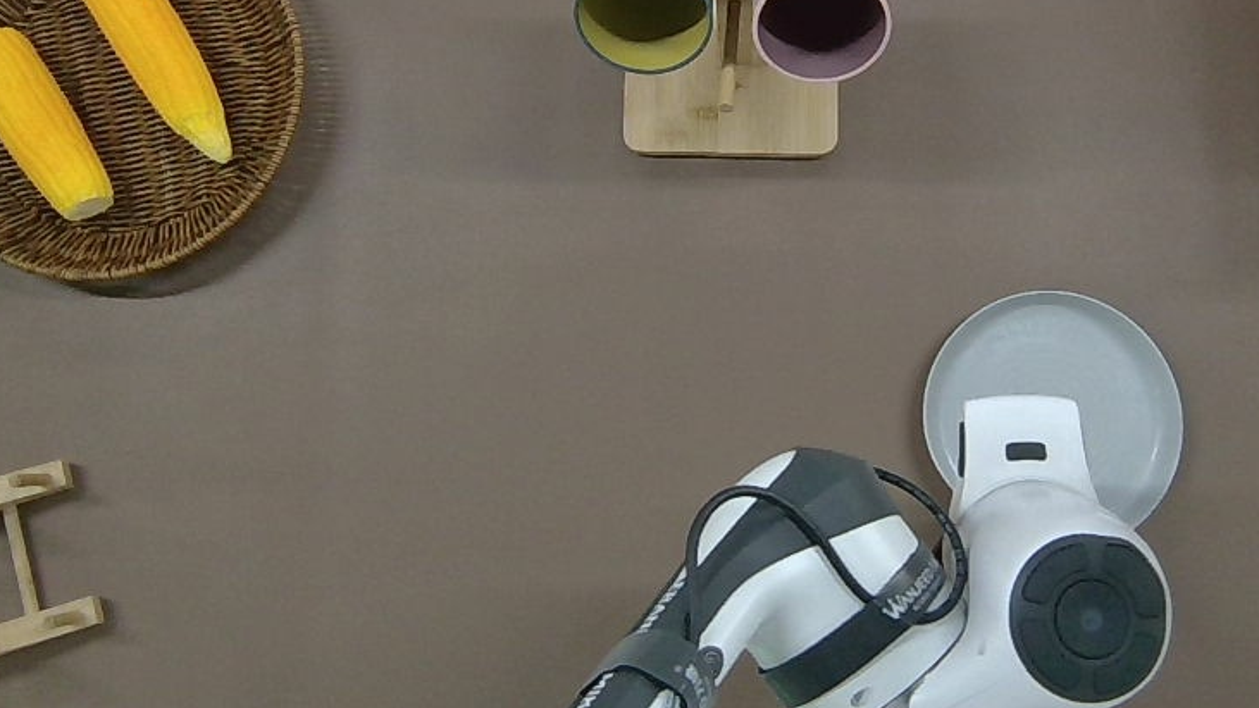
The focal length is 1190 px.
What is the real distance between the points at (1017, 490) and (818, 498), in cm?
13.3
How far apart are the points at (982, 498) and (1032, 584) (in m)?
0.13
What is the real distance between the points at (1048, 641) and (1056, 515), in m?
0.06
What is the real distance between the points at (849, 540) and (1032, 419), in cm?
16.2
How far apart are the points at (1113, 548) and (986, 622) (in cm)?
6.3
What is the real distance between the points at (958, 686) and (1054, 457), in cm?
17.0
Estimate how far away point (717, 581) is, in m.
0.51
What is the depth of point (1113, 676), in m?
0.49
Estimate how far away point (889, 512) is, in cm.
56.2
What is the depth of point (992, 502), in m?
0.62
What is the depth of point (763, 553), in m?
0.53
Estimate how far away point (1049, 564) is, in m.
0.50
